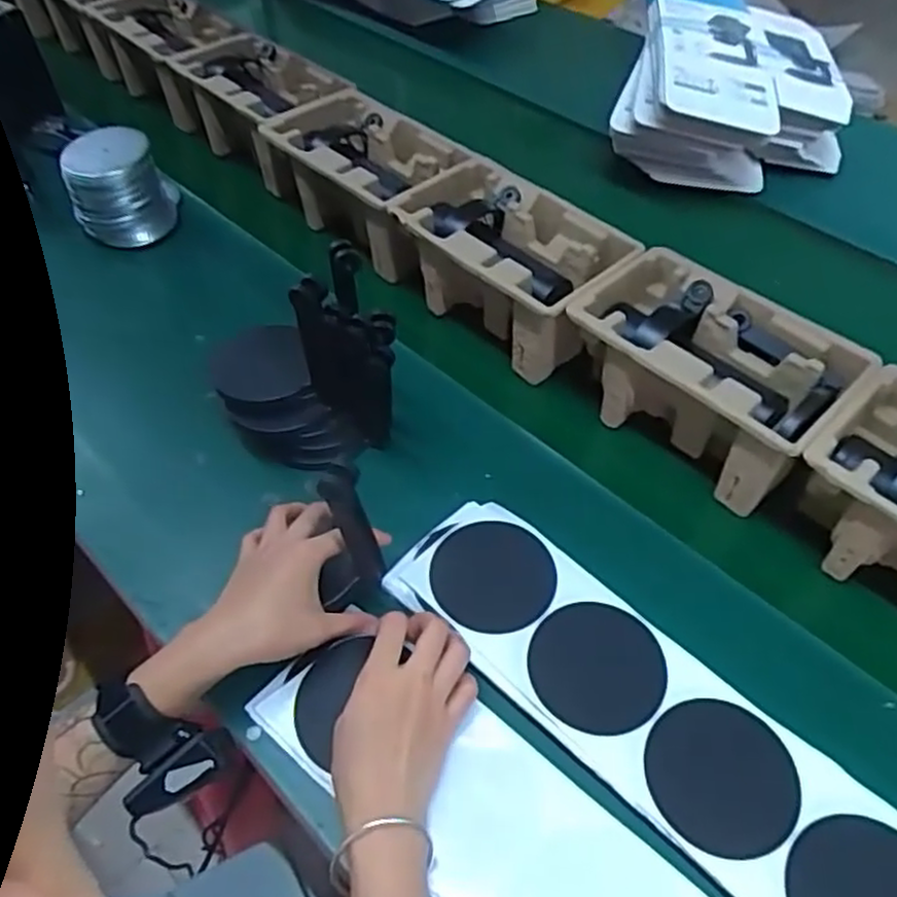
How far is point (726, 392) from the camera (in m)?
0.59
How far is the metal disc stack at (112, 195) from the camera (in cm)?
83.3
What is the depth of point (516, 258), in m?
0.68
